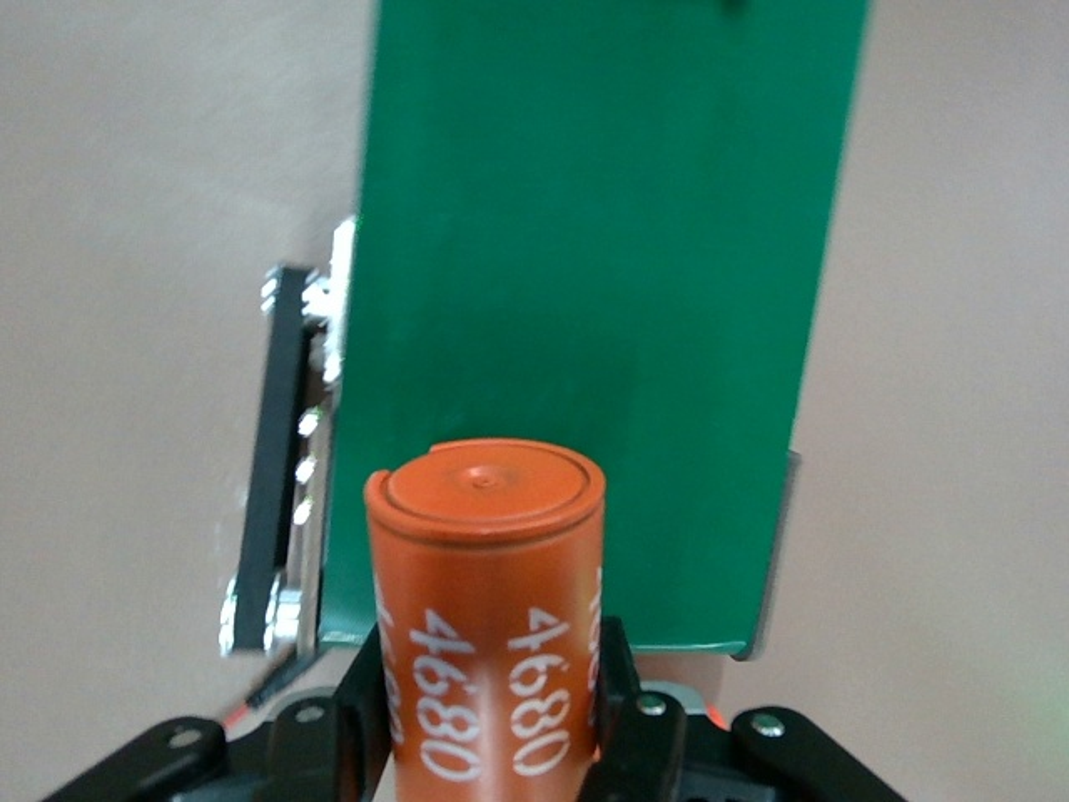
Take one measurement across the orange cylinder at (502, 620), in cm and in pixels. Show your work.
Physical span ~ 4.0 cm
Edges: (379, 620), (598, 620)
Apparent span = 598 - 379 = 219 px
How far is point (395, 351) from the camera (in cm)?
19.1
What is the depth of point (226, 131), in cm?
23.5
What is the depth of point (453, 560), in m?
0.105
